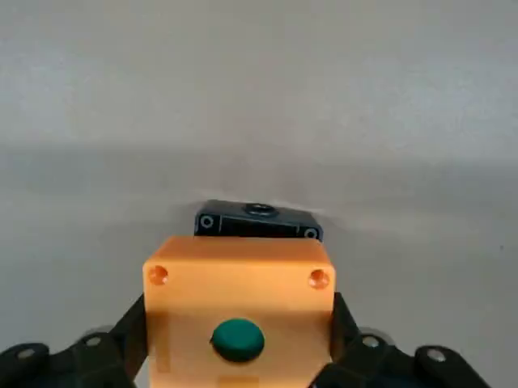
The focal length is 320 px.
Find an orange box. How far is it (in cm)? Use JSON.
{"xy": [204, 282], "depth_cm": 12.5}
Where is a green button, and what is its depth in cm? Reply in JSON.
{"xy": [238, 339], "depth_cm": 12.9}
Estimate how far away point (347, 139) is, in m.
0.194
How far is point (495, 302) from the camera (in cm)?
21.6
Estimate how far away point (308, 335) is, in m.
0.129
